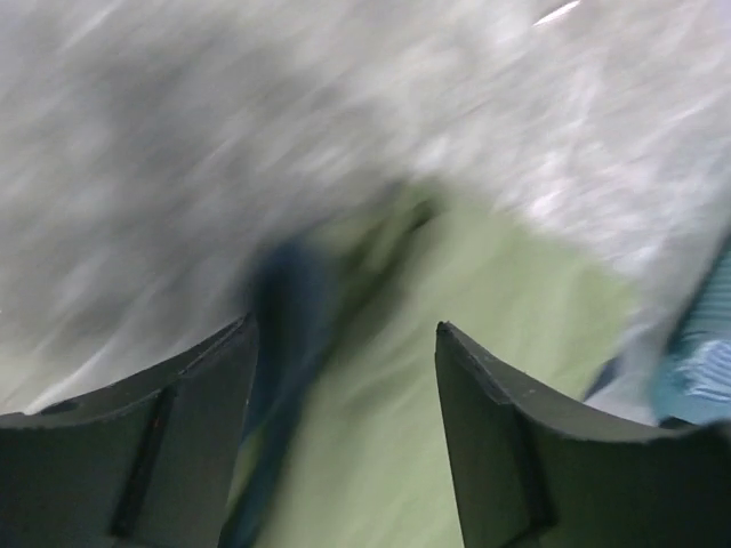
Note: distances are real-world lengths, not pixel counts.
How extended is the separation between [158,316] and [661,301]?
45.7 cm

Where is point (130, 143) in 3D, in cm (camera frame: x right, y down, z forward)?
(-6.7, -3.9, 12.8)

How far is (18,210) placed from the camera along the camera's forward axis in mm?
119

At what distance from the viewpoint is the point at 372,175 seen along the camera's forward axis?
0.180 meters

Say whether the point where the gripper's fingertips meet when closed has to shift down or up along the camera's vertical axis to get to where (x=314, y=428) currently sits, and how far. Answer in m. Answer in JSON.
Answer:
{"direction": "down", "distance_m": 0.045}

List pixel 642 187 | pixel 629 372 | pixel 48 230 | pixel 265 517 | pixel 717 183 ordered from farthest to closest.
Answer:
pixel 629 372, pixel 717 183, pixel 642 187, pixel 265 517, pixel 48 230

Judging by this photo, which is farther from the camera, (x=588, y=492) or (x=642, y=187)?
(x=642, y=187)

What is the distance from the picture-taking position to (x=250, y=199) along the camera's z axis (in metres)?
0.155

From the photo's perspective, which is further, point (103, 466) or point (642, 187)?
point (642, 187)

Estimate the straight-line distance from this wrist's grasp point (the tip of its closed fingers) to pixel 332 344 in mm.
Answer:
35

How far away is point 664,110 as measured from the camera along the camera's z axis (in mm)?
296

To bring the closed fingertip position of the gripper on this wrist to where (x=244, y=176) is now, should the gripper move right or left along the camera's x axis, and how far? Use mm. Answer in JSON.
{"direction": "left", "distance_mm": 34}

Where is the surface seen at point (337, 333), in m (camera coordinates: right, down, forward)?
(-0.011, 0.023, 0.182)

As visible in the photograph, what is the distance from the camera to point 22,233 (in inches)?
4.77

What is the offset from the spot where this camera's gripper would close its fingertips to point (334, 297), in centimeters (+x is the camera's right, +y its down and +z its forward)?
(-0.6, -0.9, 3.0)

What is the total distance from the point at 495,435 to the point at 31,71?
0.137 meters

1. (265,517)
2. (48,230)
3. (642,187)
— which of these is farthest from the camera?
(642,187)

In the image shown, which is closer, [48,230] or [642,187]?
[48,230]

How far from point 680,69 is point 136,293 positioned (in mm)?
345

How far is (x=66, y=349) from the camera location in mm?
139

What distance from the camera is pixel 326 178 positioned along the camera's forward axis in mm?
169

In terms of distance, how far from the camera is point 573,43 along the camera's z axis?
22.0 centimetres

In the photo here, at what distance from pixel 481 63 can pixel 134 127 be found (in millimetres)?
142

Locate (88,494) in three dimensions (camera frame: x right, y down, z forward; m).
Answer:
(-0.038, 0.030, 0.061)

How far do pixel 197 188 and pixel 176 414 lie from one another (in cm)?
8.1

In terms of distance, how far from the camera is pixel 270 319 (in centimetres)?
17.2

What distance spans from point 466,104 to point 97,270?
0.158m
